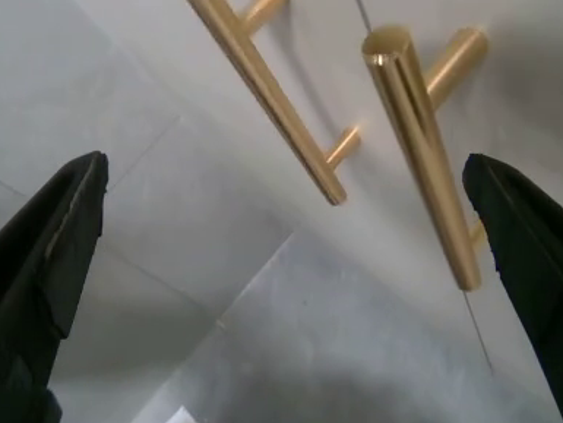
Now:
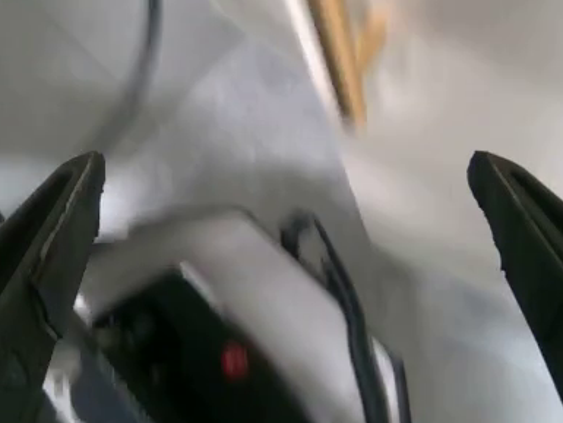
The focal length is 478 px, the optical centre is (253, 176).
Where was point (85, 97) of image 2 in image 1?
[141, 304]
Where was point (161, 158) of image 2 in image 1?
[218, 355]
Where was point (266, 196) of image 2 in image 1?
[327, 404]
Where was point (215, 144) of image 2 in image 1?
[271, 340]
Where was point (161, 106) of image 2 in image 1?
[217, 300]
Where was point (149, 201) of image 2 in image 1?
[207, 403]
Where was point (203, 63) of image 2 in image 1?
[256, 255]
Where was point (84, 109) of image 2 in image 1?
[140, 315]
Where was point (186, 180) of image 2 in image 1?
[243, 381]
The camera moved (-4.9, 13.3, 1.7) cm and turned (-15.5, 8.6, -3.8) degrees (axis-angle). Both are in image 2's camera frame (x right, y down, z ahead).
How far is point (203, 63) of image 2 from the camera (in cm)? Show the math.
Match in image 1: (256, 255)
Lens distortion: small
Without the rotation = (256, 255) rotated by (15.5, -8.6, 3.8) degrees = (183, 122)
Shift in y = 122 - 63 = 59 px
Pixels from centre = 122 - 176 = -54 px
Depth = (focal length · move down - pixels from centre · move ahead) / shift = (478 · 13.3 - (-54) · 1.7) / 59 = (6357.4 - (-91.8)) / 59 = 6449.2 / 59 = 109.3 cm
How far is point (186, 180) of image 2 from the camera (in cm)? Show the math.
Match in image 1: (243, 381)
Lens distortion: small
Without the rotation = (243, 381) rotated by (15.5, -8.6, 3.8) degrees = (165, 239)
Shift in y = 239 - 180 = 59 px
Pixels from centre = 239 - 176 = 63 px
Depth = (focal length · move down - pixels from centre · move ahead) / shift = (478 · 13.3 - 63 · 1.7) / 59 = (6357.4 - 107.1) / 59 = 6250.3 / 59 = 105.9 cm
